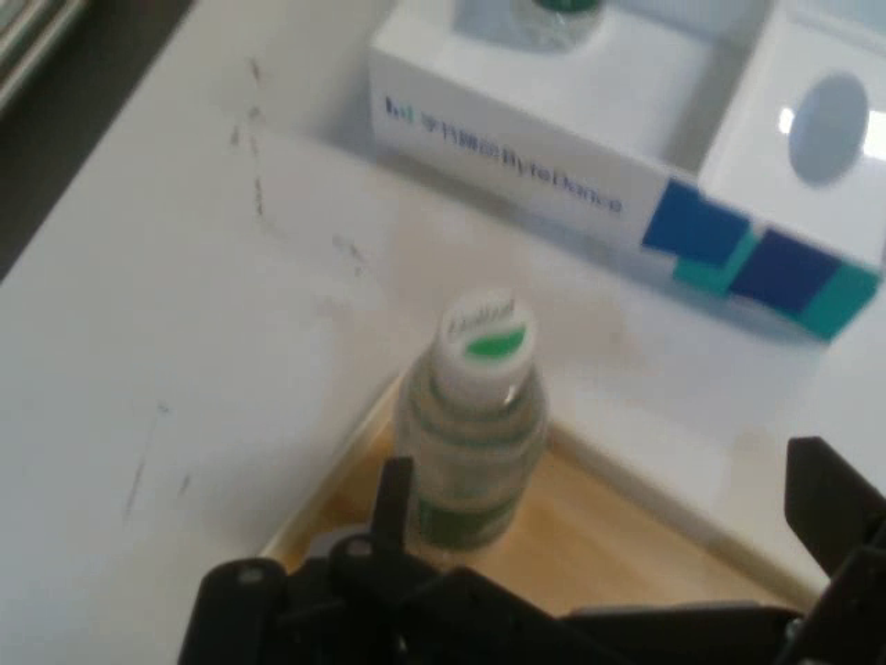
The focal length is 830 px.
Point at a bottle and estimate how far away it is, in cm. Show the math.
Position in the image: (475, 431)
Endpoints: (396, 421), (547, 421)
Apparent size = 547 - 396 = 151 px
Actual size: about 5.5 cm
Depth = focal length * actual size / apparent size = 830 * 5.5 / 151 = 30.2 cm
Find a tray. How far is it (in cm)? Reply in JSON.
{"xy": [609, 542], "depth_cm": 42.8}
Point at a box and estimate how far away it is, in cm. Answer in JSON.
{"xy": [554, 154], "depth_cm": 47.2}
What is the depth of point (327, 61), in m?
0.57
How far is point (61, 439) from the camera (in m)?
0.44
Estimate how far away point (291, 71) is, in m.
0.56
